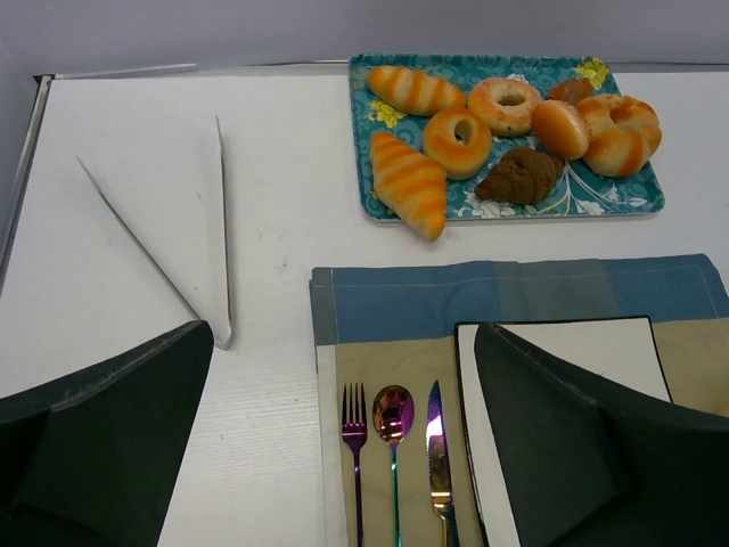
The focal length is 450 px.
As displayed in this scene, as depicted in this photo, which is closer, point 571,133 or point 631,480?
point 631,480

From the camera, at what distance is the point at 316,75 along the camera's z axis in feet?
1.978

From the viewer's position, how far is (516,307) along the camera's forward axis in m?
0.473

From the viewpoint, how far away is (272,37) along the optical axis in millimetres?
576

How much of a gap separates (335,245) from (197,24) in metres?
0.334

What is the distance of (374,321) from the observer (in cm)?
45.8

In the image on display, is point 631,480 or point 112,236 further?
point 112,236

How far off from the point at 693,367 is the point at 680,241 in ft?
0.526

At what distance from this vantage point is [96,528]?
0.087 metres

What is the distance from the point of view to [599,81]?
0.627 metres

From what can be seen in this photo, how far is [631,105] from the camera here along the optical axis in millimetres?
551

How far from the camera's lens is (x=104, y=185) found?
19.95 inches

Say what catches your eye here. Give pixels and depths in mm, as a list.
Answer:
- bread [412, 187]: 470 mm

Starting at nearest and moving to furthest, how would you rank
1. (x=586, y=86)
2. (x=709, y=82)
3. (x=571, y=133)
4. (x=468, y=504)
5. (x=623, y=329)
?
(x=468, y=504) < (x=623, y=329) < (x=571, y=133) < (x=586, y=86) < (x=709, y=82)

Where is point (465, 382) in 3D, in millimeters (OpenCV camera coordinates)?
(101, 97, 425)

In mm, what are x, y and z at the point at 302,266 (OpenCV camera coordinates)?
(-62, -16, 481)

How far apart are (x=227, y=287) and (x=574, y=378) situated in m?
0.413

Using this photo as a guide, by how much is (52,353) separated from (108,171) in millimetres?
217
